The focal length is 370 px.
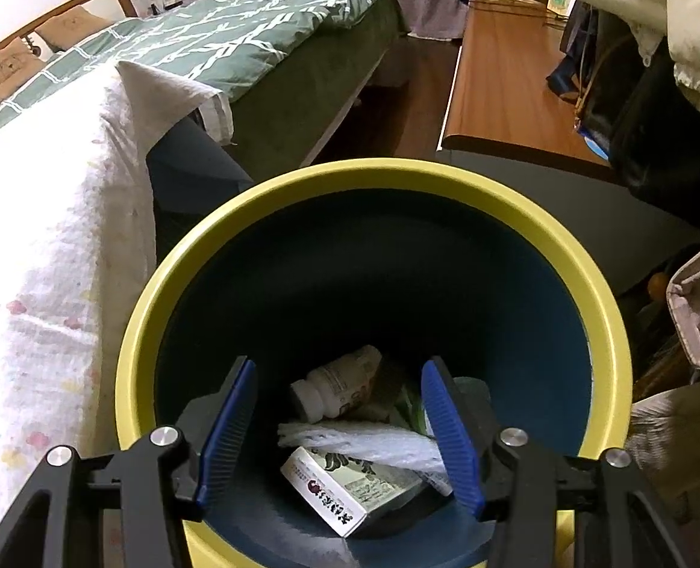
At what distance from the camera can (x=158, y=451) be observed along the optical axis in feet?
0.22

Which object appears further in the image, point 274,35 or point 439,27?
point 439,27

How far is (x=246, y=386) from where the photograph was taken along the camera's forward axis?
99 mm

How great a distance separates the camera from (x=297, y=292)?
253mm

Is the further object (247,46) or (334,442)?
(247,46)

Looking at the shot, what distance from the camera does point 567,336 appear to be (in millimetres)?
165

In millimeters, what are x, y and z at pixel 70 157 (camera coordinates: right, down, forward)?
(-188, -85, 186)

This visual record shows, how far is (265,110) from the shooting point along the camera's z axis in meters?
0.81

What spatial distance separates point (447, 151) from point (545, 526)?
1.599 ft

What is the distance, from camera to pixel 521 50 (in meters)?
0.68

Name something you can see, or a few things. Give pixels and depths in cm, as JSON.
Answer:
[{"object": "yellow-rimmed bin", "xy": [143, 319], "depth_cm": 16.3}]

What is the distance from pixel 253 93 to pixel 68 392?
2.641 feet

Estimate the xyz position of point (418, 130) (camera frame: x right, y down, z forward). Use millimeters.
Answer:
(321, -700, 1577)

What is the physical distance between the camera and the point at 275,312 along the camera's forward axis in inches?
9.85

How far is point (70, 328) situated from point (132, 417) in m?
0.05

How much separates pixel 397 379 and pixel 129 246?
0.23 meters

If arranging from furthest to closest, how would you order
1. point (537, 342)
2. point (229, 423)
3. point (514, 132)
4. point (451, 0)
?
point (451, 0) > point (514, 132) > point (537, 342) > point (229, 423)

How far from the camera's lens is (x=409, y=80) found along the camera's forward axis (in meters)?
1.92
